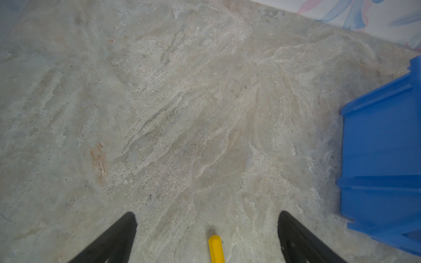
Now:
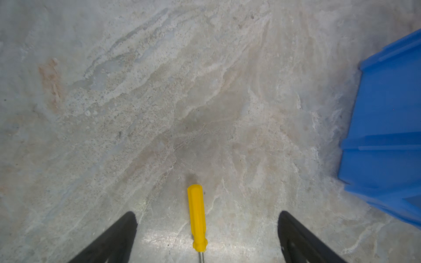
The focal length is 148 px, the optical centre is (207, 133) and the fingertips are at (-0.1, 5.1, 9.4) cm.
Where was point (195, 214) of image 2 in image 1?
[216, 262]
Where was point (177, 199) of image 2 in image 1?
[200, 250]
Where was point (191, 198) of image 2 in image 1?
[212, 249]
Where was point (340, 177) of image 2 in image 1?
[342, 213]
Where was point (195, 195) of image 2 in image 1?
[215, 246]
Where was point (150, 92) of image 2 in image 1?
[172, 158]
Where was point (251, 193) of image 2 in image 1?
[264, 238]
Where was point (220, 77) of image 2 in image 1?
[225, 138]
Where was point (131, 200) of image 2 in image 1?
[161, 255]
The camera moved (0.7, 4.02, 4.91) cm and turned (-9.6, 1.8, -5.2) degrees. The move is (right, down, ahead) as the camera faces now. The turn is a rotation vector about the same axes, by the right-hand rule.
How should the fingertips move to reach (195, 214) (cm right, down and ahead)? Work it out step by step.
Match in image 1: (216, 262)
Lens distortion: small, but non-square pixels can throw off triangulation
Depth by eye ≈ 16.7 cm
Right of the camera ≈ -1.4 cm
Down from the camera ≈ 8.5 cm
Offset = (right, down, depth) - fingertips = (-1.4, 8.5, 16.7) - (-0.1, 5.1, 9.4) = (-1.3, 3.4, 7.3) cm
If I closed now, would that point be between the fingertips? no
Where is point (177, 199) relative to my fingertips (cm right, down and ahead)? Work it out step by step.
Match in image 1: (200, 250)
Lens distortion: small, but non-square pixels can throw off triangulation
Depth by eye ≈ 17.9 cm
Right of the camera ≈ -3.7 cm
Down from the camera ≈ 7.5 cm
Offset = (right, down, depth) - fingertips = (-3.7, 7.5, 17.9) - (-0.1, 5.1, 9.4) = (-3.6, 2.4, 8.5) cm
If I closed now, would that point be between the fingertips? no
